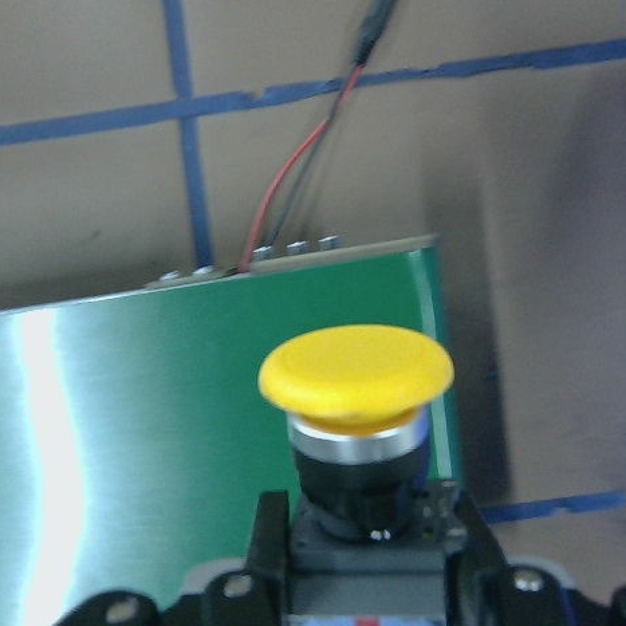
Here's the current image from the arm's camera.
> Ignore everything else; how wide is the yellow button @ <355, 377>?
A grasp on the yellow button @ <355, 377> requires a jaw opening of about 4.2 cm.
